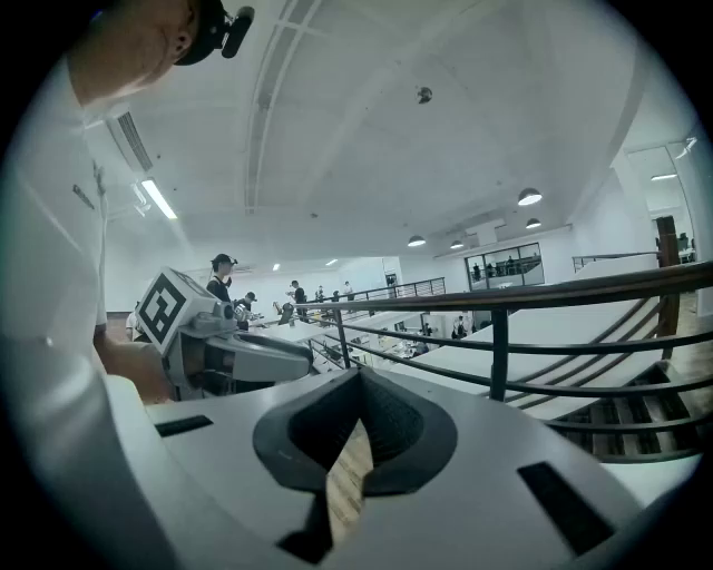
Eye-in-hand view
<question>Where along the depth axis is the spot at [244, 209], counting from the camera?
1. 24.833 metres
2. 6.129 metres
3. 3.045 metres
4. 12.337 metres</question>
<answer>3</answer>
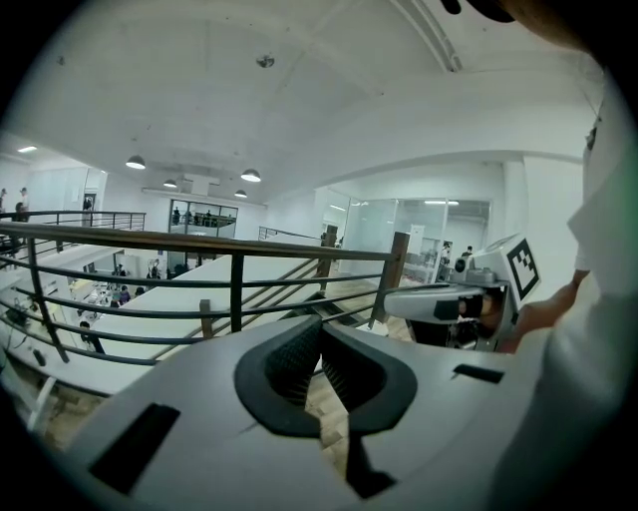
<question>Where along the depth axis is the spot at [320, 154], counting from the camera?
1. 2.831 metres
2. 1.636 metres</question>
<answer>1</answer>
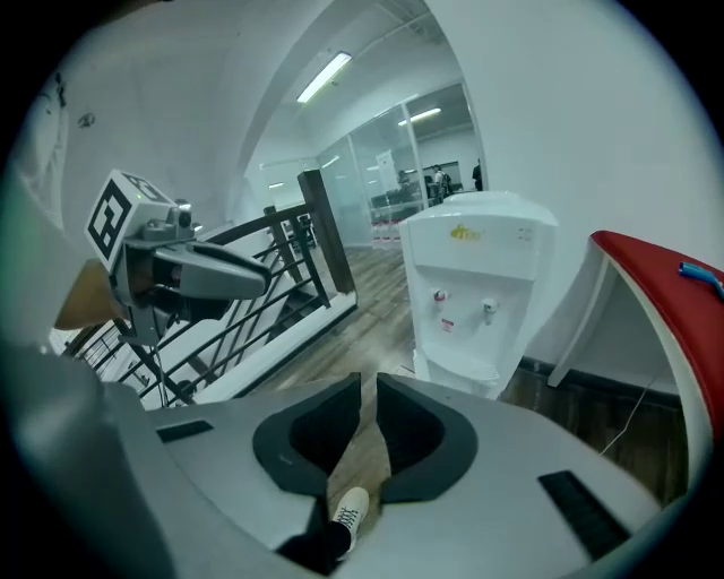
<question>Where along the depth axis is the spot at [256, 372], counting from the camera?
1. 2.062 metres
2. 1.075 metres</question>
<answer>2</answer>
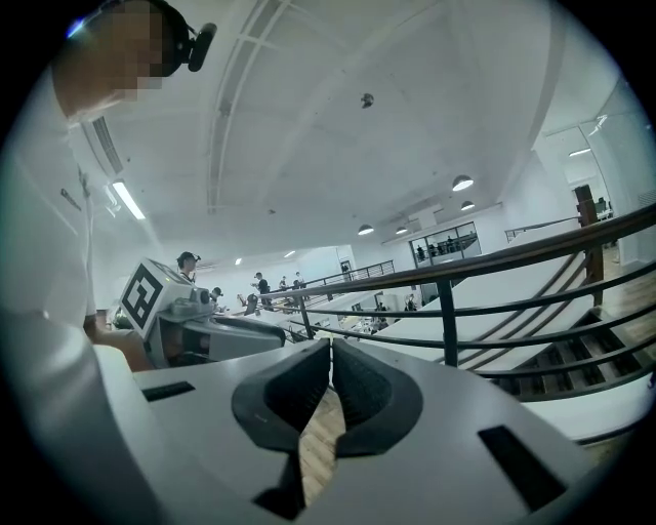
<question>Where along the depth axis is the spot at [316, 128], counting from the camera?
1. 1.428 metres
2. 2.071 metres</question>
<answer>2</answer>
